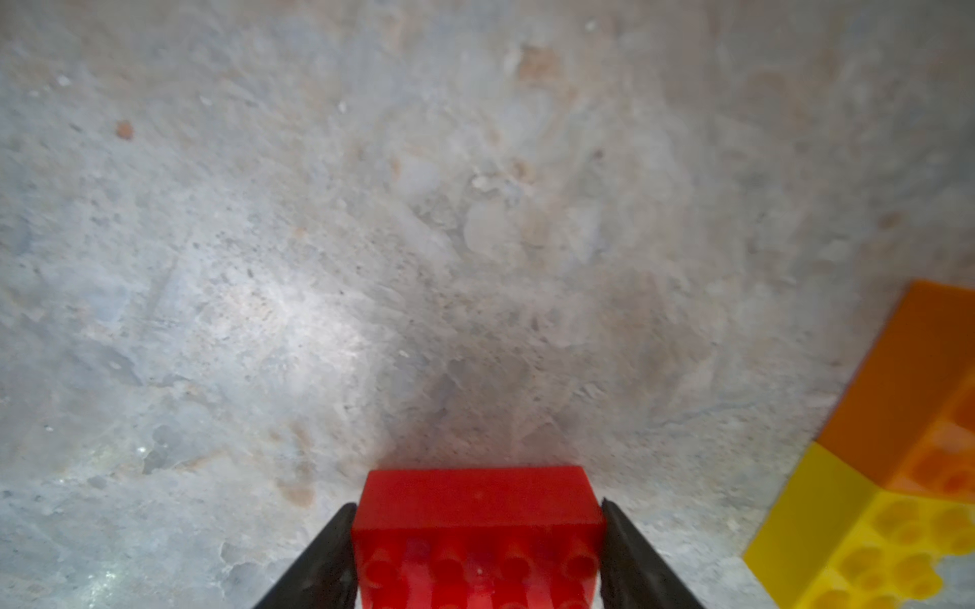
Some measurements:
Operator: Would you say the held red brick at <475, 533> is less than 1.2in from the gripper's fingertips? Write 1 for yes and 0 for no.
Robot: 1
